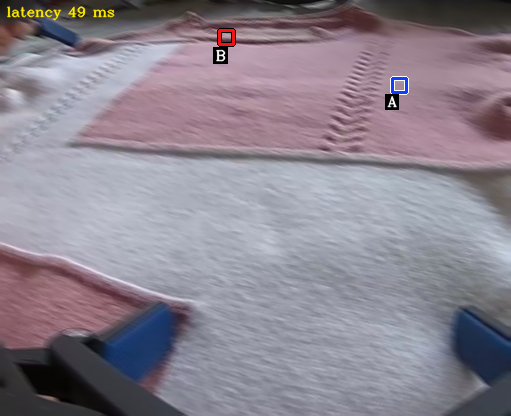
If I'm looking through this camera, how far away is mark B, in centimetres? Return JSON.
{"estimate_cm": 40.4}
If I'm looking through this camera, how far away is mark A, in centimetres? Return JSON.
{"estimate_cm": 28.0}
